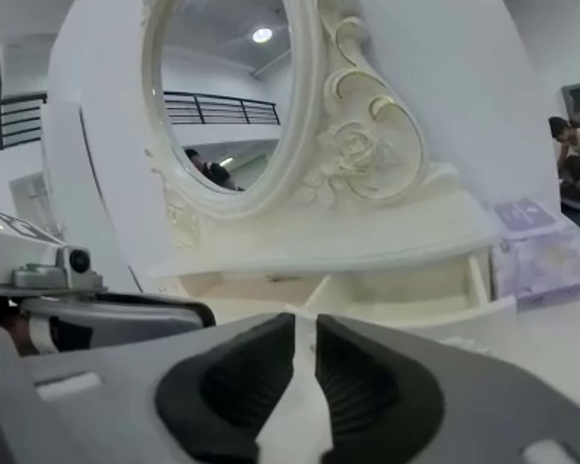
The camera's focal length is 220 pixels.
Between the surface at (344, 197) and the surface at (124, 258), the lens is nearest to the surface at (344, 197).
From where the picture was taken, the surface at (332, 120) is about 28.6 centimeters away.
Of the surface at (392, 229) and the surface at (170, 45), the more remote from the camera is the surface at (170, 45).
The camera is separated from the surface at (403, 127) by 23.8 centimeters.
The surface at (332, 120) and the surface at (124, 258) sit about 148.4 centimeters from each other.
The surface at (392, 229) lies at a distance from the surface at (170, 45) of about 71.1 centimeters.
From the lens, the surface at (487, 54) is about 16.5 centimeters away.
